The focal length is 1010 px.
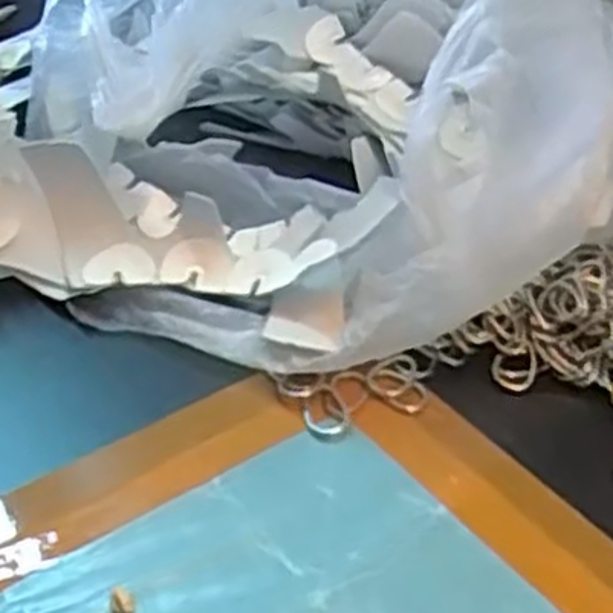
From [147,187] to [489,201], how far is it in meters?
0.206

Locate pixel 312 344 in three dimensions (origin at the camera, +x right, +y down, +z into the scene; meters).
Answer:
(0.003, 0.016, 0.445)

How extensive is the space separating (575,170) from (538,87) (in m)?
0.048

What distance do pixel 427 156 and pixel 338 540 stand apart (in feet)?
0.549

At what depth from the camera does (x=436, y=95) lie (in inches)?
17.80

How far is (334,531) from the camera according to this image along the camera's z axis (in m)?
0.402

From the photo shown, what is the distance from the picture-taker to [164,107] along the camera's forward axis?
49.8cm

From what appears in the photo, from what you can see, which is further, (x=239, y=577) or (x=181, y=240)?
(x=181, y=240)

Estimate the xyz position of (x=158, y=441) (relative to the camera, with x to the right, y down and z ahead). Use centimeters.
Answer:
(-6.3, 5.7, 43.4)

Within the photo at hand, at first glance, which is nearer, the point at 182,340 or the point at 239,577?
the point at 239,577

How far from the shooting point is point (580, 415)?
1.517ft

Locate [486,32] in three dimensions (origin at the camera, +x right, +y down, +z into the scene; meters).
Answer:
(0.082, -0.124, 0.451)

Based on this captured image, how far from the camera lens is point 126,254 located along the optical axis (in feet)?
1.631

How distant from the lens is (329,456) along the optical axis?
43.2 cm

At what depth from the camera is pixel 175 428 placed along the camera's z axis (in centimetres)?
44.0

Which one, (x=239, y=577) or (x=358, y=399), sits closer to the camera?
(x=239, y=577)

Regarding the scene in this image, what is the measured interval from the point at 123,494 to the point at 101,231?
16.8 centimetres

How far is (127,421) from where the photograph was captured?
0.444 meters

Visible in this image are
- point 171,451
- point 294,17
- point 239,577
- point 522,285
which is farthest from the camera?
point 294,17

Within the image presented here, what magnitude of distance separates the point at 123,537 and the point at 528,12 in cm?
29.1

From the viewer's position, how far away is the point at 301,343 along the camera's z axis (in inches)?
17.63

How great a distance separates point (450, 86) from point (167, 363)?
180 mm

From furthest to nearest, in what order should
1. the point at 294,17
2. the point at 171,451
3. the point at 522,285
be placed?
1. the point at 294,17
2. the point at 522,285
3. the point at 171,451
